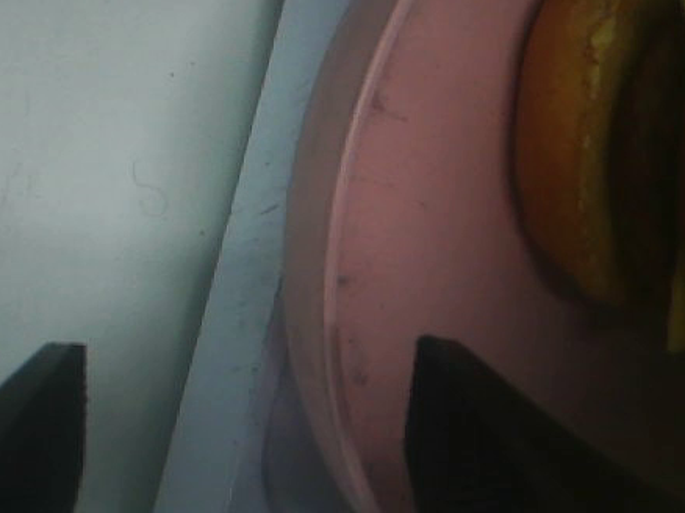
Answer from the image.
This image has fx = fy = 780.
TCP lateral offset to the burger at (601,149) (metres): right by 0.092
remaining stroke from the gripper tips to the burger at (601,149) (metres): 0.090
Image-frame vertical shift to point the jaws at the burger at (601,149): up
